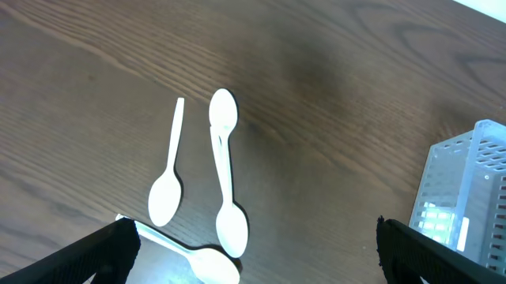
If the hand keeps moving straight where it points, how far until the fingertips are level with the white spoon at pixel x=164, y=199?
(1) 2.3 centimeters
(2) 4.7 centimeters
(3) 18.6 centimeters
(4) 9.3 centimeters
(3) 18.6 centimeters
In the left-right direction, how far is the white spoon at pixel x=164, y=199 from the fingers?
(1) right: 11.4 centimeters
(2) left: 11.4 centimeters
(2) left: 11.4 centimeters
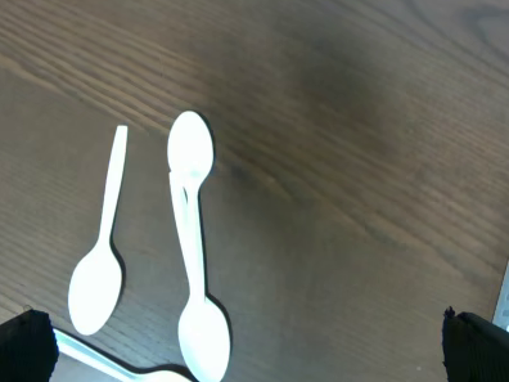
If the hand keeps moving straight where it points, how far until the fingertips are level with the white spoon at pixel x=94, y=290?
(1) 18.4 centimeters
(2) 12.5 centimeters
(1) 18.4 centimeters
In the left-right direction, how far is the white spoon at pixel x=94, y=290 from the fingers?
(1) left: 11.6 centimeters
(2) right: 11.6 centimeters
(1) left: 11.6 centimeters
